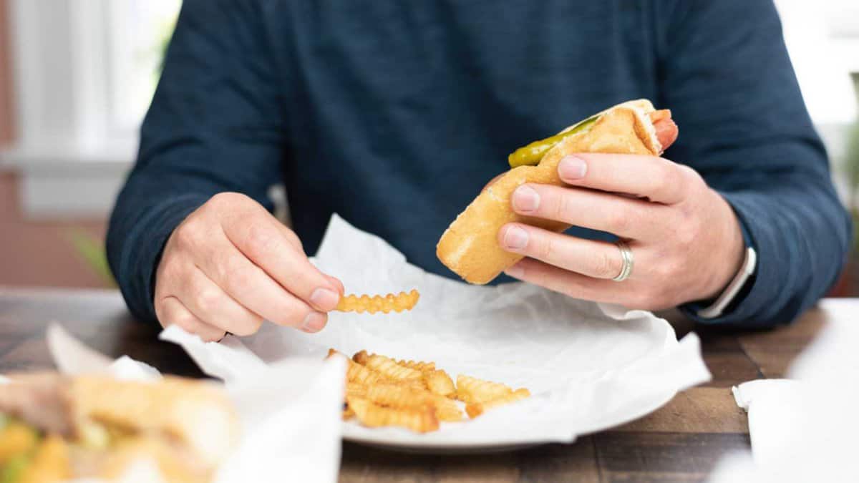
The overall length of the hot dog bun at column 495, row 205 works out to 13.9 cm.
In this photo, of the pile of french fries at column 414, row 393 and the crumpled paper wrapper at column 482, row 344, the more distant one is the crumpled paper wrapper.
